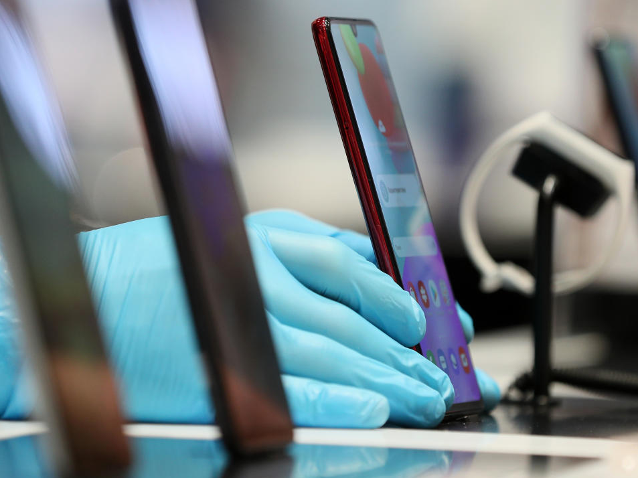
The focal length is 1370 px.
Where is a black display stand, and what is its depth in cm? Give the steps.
Pixel: (549, 196)
Endpoints: (537, 406), (557, 156)
Apparent size = sqrt((557 - 537)**2 + (406 - 156)**2) = 251 px
True size ~ 11.8 cm
Distance from the camera = focal length * true size / apparent size = 1370 * 11.8 / 251 = 64.4 cm
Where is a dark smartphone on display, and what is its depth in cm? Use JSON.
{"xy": [35, 214], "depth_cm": 38.4}
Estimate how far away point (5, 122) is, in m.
0.384
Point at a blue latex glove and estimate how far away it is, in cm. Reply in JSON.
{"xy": [173, 344], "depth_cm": 52.5}
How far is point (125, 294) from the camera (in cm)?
53.1
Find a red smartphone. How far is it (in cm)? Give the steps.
Pixel: (393, 193)
Endpoints: (336, 21), (469, 413)
Apparent size = sqrt((469 - 336)**2 + (413 - 21)**2) = 414 px
True size ~ 16.3 cm
Distance from the camera = focal length * true size / apparent size = 1370 * 16.3 / 414 = 53.9 cm
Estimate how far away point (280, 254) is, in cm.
54.4
